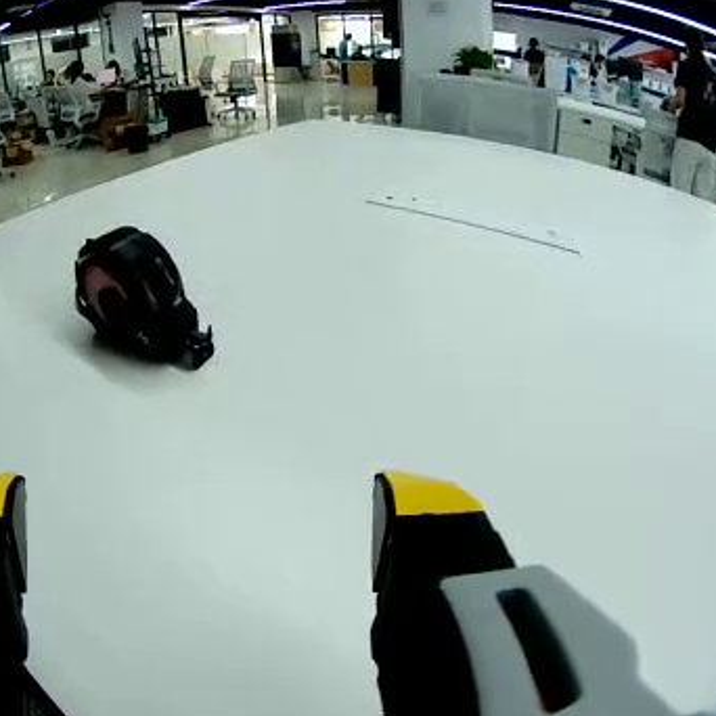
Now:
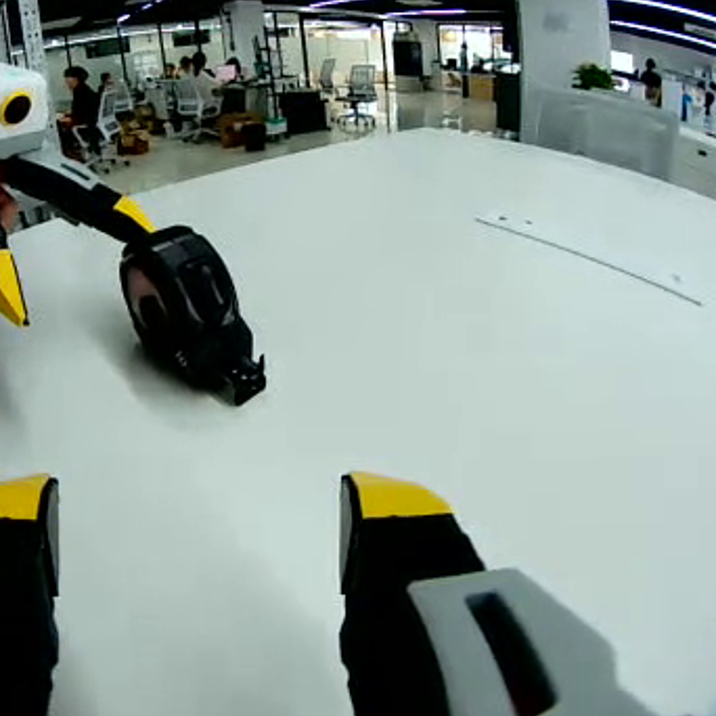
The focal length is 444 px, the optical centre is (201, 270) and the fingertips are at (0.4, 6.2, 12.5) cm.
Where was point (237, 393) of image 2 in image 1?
[193, 360]
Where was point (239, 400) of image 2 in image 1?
[196, 366]
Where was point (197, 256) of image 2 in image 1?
[148, 250]
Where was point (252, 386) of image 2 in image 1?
[203, 352]
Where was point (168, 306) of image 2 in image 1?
[129, 294]
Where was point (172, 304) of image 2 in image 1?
[133, 292]
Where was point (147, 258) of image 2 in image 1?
[107, 256]
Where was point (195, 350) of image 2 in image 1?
[155, 329]
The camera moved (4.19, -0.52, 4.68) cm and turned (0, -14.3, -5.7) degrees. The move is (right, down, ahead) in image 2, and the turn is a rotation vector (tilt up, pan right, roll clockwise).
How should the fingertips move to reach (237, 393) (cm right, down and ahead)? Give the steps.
In image 1: (193, 360)
Lens distortion: small
With the camera's turn undone = (193, 360) rotated by (0, 14.3, 5.7) degrees = (296, 367)
Parallax in x = 296 − 237 = 59 px
Pixels from centre = 296 − 201 = 95 px
Depth = (focal length × move right − pixels from centre × move ahead) / parallax = (444 × 4.19 − 95 × 4.68) / 59 = (1860.36 − 444.6) / 59 = 1415.76 / 59 = 24.0 cm
Right of the camera ≈ 2.0 cm
Down from the camera ≈ 6.9 cm
From the fingertips = (right, down, depth) − fingertips = (2.0, 6.9, 24.0) − (0.4, 6.2, 12.5) = (1.6, 0.7, 11.5) cm
Between the fingers? no
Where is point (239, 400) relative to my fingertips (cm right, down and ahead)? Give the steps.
In image 1: (196, 366)
Lens distortion: small
With the camera's turn undone = (196, 366) rotated by (0, 14.3, 5.7) degrees = (299, 373)
Parallax in x = 299 − 239 = 60 px
Pixels from centre = 299 − 201 = 98 px
Depth = (focal length × move right − pixels from centre × move ahead) / parallax = (444 × 4.19 − 98 × 4.68) / 60 = (1860.36 − 458.64) / 60 = 1401.72 / 60 = 23.4 cm
Right of the camera ≈ 2.1 cm
Down from the camera ≈ 7.1 cm
From the fingertips = (right, down, depth) − fingertips = (2.1, 7.1, 23.4) − (0.4, 6.2, 12.5) = (1.7, 0.9, 10.9) cm
Between the fingers? no
